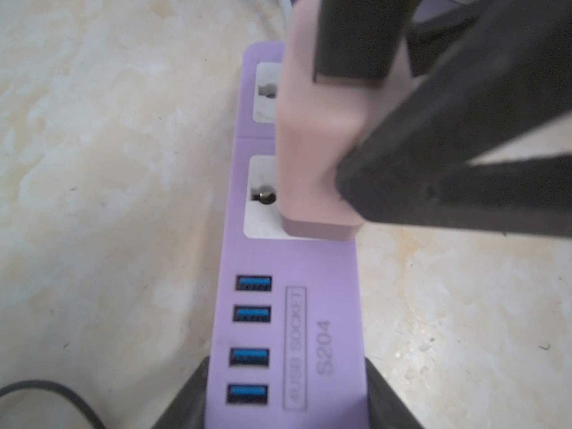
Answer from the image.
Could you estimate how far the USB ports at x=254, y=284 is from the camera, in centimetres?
Roughly 7.5 centimetres
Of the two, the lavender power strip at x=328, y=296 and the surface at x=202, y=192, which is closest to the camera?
The lavender power strip at x=328, y=296
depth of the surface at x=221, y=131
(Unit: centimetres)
Roughly 13.0 centimetres
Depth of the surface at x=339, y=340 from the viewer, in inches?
Roughly 2.8 inches
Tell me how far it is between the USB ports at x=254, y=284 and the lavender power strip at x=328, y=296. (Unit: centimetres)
Roughly 2.3 centimetres
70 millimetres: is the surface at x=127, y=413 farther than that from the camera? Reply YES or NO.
YES
